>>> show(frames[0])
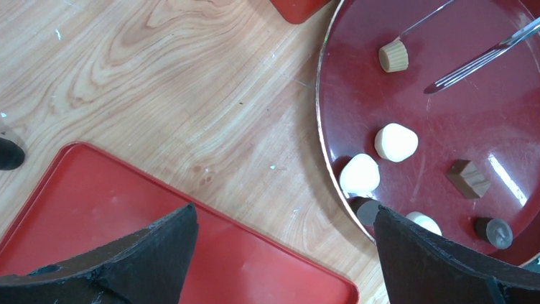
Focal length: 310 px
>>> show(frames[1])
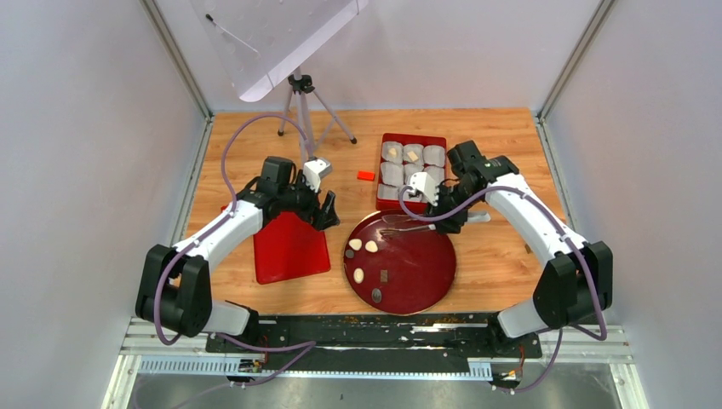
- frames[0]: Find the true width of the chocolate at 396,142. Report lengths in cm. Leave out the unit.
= 3.4
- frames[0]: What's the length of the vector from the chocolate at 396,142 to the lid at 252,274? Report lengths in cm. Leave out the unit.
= 15.6
